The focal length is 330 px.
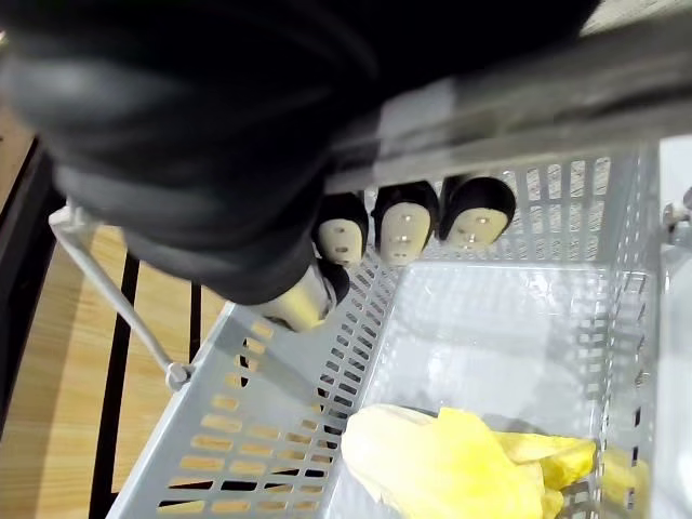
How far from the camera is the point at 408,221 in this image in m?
0.090

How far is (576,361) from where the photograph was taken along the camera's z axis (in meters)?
0.267

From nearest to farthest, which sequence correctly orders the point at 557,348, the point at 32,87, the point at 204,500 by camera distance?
the point at 32,87, the point at 204,500, the point at 557,348

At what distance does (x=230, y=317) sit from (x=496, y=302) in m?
0.250

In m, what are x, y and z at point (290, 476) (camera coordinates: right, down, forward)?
(-0.036, 0.158, 0.252)

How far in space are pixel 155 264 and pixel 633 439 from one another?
187 mm

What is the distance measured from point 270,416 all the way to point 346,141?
22.0 cm

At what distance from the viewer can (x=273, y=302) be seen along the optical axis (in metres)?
0.088

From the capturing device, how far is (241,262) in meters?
0.069

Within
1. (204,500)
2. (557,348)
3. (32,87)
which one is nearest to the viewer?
(32,87)

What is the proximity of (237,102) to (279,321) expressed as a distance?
69 mm

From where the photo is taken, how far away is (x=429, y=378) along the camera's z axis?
1.033 feet

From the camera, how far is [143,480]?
0.544 ft

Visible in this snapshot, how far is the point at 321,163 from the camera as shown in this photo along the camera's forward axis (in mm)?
65

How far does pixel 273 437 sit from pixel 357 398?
0.364 feet

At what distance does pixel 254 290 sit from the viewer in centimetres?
7.8

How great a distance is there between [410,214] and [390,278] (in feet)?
0.932

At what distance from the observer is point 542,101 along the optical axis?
4.8 centimetres

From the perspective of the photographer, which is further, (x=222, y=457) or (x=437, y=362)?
(x=437, y=362)

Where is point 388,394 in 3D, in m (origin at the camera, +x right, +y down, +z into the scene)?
(0.051, 0.122, 0.324)

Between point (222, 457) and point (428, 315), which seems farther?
point (428, 315)

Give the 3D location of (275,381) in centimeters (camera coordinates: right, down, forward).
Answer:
(-4.4, 7.8, 23.3)

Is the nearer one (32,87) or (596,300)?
(32,87)
